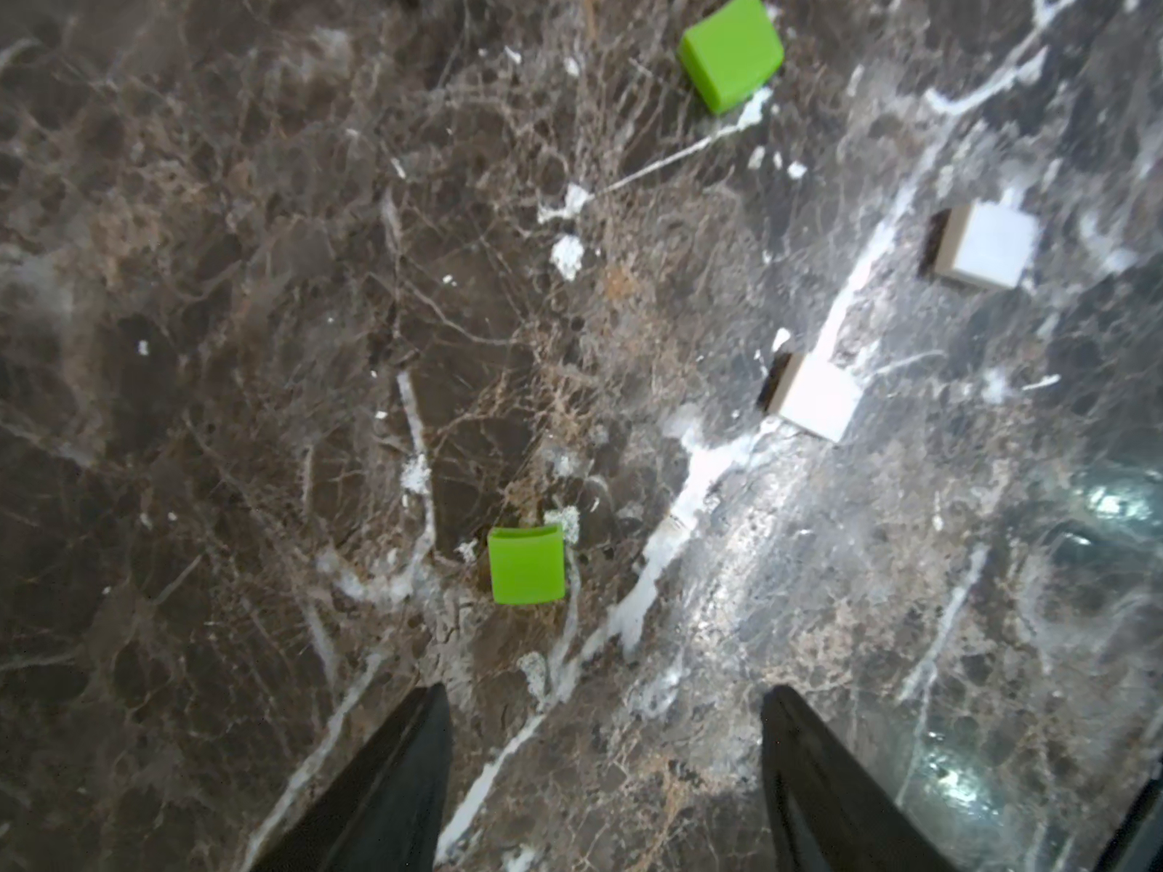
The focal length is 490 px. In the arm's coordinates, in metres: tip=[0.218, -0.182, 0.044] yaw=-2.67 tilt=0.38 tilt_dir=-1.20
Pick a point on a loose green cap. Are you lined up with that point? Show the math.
Loose green cap: pixel (525, 565)
Going straight down, the gripper lands at: (596, 624)
Gap right in the picture ≈ -0.018 m
Gap up in the picture ≈ 0.018 m
Picture right, in the arm's axes = (cos(yaw), sin(yaw)) = (cos(-2.67), sin(-2.67)) = (-0.891, -0.454)
Picture up, in the arm's axes = (-sin(yaw), cos(yaw)) = (0.454, -0.891)
Move = gap right × picture right + gap up × picture up = -0.018 × (-0.891, -0.454) + 0.018 × (0.454, -0.891) = (0.024, -0.008) m
Target = tip + move = (0.218, -0.182) + (0.024, -0.008) = (0.242, -0.190) m
Distance to move = √(0.024² + (-0.008)²) = 0.025 m
Lined up (within 0.02 m)? 0.025 ≥ 0.02, so no
